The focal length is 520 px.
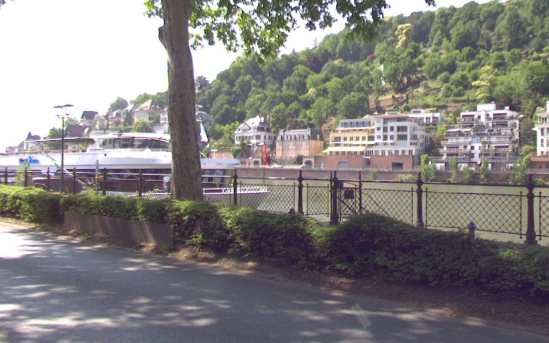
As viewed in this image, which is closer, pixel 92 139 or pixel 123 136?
pixel 123 136

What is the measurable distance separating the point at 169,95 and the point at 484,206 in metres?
7.42

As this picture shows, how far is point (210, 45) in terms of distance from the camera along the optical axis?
70.0 ft

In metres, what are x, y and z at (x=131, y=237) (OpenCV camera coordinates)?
(-2.86, 1.28, 10.86)

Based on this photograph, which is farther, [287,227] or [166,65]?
[166,65]

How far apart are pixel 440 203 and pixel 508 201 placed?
4.40ft

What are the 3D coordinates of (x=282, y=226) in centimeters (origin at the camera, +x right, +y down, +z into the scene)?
(13, 77, 769)

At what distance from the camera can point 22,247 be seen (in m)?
10.6

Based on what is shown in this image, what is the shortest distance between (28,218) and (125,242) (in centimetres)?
490

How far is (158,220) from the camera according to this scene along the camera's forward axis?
10234 millimetres

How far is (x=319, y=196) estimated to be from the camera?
44.1 feet

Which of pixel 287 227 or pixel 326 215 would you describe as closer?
pixel 287 227

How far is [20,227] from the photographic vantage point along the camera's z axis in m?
14.1

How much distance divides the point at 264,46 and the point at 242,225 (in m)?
14.4

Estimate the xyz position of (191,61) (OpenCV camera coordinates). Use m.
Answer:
(-1.96, -2.56, 12.62)

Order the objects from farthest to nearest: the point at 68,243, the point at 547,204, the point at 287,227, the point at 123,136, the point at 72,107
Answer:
the point at 123,136, the point at 72,107, the point at 68,243, the point at 547,204, the point at 287,227

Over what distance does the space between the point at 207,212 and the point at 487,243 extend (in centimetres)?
524

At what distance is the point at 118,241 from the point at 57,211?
3.63m

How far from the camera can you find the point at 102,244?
1104 centimetres

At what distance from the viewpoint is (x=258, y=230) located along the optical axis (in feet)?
26.3

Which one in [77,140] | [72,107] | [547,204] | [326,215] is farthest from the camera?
[77,140]

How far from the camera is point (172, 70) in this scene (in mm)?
12501

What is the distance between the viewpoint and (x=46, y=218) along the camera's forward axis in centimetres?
1364
